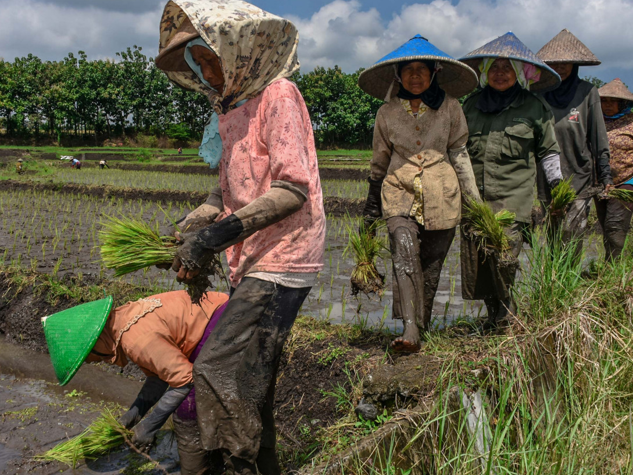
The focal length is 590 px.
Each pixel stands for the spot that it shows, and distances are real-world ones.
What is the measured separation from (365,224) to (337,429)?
125 cm

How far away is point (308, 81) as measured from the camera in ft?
140

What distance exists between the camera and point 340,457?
2.09 m

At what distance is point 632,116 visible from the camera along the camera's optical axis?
5248 mm

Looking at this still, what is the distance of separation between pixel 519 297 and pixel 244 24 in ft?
7.07

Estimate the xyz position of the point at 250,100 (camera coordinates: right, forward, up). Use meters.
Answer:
(-0.24, 2.17, 0.50)

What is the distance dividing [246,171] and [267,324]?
563mm

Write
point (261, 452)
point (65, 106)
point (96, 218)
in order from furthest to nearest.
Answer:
point (65, 106), point (96, 218), point (261, 452)

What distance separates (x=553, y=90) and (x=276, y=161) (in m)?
3.43

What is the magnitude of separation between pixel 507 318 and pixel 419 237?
67 cm

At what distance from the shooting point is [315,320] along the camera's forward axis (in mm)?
4122

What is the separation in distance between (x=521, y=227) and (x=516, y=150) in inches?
18.7

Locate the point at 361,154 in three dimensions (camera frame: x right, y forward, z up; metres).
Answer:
(2.34, 30.79, 4.31)

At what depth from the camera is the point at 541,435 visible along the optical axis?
7.71ft

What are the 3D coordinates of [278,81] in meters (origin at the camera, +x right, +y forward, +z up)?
(-0.14, 2.13, 0.57)

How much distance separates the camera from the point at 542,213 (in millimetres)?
4221

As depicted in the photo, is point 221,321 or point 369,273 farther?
point 369,273

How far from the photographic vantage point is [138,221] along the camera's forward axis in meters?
2.50

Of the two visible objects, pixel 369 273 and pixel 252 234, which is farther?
pixel 369 273

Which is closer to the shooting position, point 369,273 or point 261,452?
point 261,452

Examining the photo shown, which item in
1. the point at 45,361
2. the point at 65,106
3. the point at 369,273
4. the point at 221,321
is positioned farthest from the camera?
the point at 65,106

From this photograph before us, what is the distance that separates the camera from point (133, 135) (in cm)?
4227

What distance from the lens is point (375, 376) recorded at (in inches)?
112
